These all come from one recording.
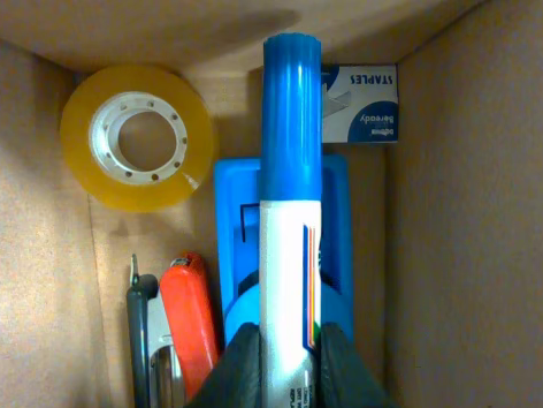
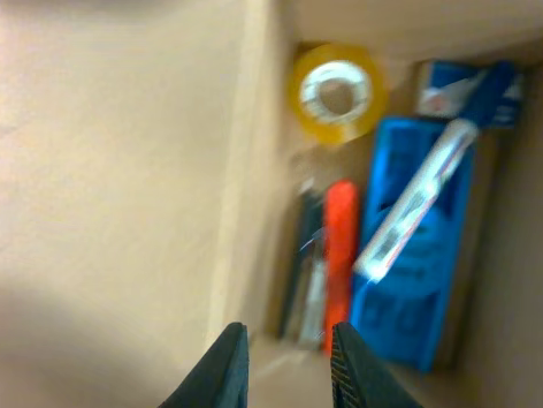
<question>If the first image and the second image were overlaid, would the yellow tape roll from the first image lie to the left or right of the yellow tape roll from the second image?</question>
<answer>left</answer>
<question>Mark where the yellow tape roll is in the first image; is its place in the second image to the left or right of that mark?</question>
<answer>right</answer>
